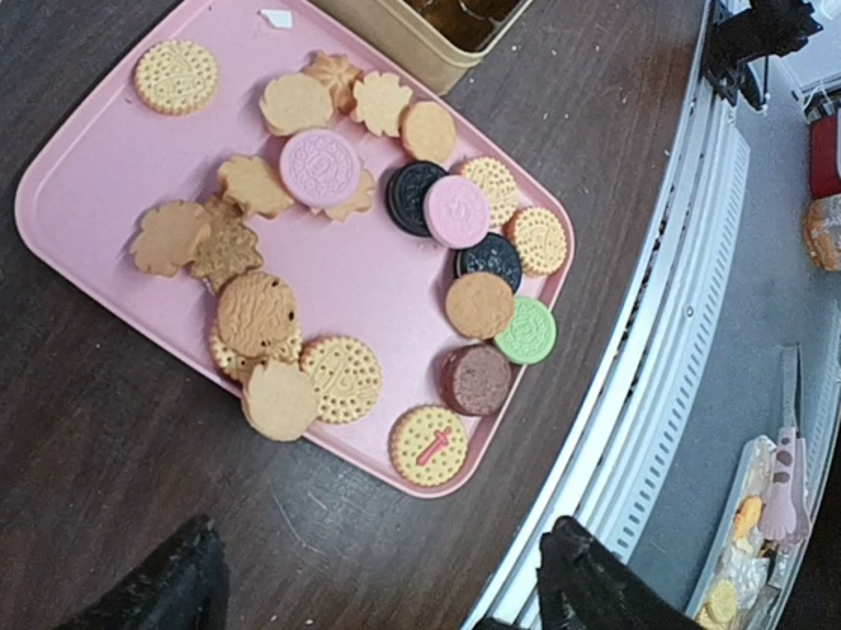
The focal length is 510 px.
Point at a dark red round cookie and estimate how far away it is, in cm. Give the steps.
Position in the image: (477, 374)
Endpoints: (477, 344), (477, 415)
Size in pixels = 415 - 344 = 71 px
Real size ≈ 4.2 cm
Distance = focal length * real size / size in pixels = 510 * 4.2 / 71 = 30.2 cm
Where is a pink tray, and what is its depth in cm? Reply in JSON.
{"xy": [370, 282], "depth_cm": 29.1}
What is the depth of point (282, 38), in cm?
29.1
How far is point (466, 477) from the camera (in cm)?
28.6
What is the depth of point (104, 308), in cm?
23.2
